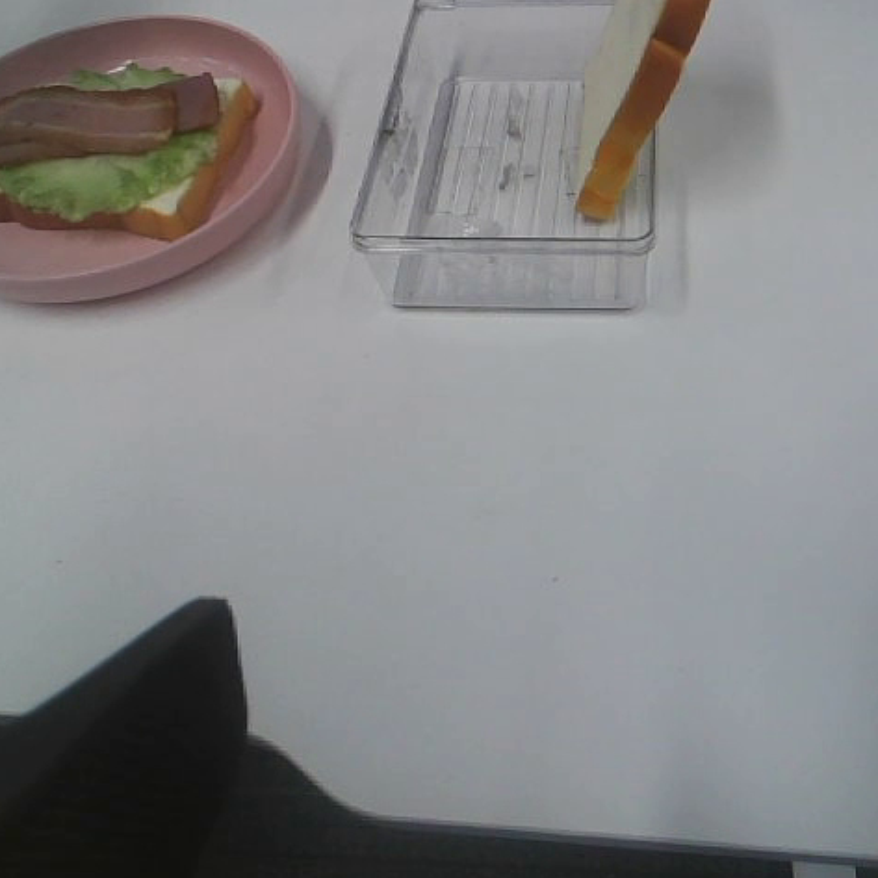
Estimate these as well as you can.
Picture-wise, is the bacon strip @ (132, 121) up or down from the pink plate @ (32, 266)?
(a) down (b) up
(b) up
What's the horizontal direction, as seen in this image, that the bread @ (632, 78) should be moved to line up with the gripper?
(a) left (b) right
(a) left
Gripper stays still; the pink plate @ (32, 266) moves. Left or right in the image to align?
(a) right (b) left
(a) right
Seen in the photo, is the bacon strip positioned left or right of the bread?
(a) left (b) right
(a) left
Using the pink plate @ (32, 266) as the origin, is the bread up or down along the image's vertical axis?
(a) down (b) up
(b) up
